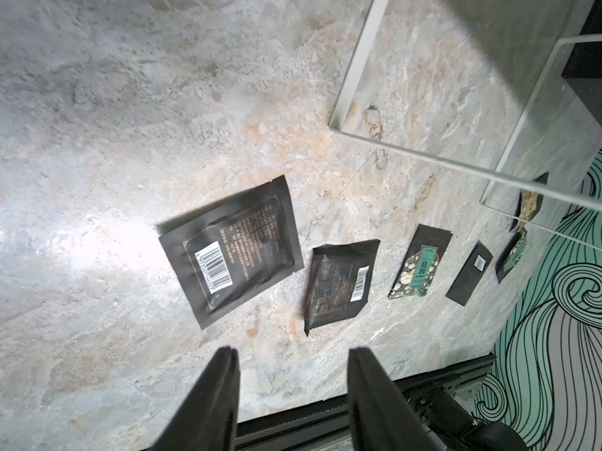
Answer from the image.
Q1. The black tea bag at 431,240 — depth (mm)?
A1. 337 mm

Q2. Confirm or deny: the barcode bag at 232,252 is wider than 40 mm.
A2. yes

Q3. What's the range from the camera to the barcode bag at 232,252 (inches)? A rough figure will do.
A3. 8 in

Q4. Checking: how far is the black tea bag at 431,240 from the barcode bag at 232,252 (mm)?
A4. 247 mm

